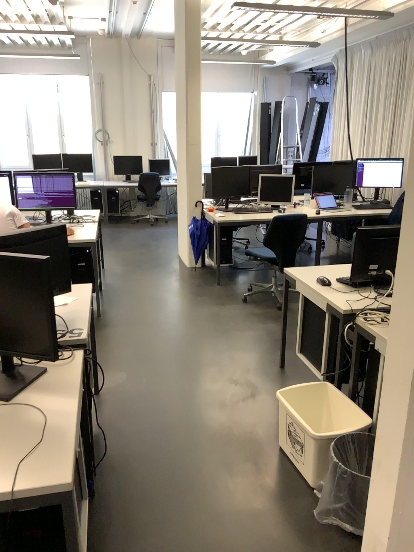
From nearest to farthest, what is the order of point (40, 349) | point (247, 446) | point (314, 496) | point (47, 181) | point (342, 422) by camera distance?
point (40, 349) → point (314, 496) → point (342, 422) → point (247, 446) → point (47, 181)

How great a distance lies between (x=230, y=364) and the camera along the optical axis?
3.30 meters

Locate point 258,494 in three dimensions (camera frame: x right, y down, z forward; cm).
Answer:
(24, 102, 210)

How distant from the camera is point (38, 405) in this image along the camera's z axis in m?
1.50

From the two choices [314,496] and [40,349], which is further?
[314,496]

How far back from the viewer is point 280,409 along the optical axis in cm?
238

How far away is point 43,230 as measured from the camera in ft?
7.32

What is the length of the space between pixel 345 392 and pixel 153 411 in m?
1.10

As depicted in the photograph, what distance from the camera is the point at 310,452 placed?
211 cm

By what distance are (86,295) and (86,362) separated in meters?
0.73

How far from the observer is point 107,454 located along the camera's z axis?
7.66 feet

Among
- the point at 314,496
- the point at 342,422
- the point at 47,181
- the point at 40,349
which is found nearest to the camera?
the point at 40,349

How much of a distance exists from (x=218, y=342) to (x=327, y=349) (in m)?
1.14

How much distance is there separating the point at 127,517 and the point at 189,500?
281 millimetres

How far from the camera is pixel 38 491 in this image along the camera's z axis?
1180 millimetres

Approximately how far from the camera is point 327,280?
9.32 feet

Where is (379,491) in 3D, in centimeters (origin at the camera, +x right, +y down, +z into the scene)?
(58, 74, 153)

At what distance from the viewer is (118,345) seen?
357 cm

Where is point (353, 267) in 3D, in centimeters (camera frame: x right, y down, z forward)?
(86, -1, 268)

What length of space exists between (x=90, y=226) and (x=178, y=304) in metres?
1.12

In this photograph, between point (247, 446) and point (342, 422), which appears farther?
point (247, 446)

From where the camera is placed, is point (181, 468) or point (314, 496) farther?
point (181, 468)

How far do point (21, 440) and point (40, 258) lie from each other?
54cm
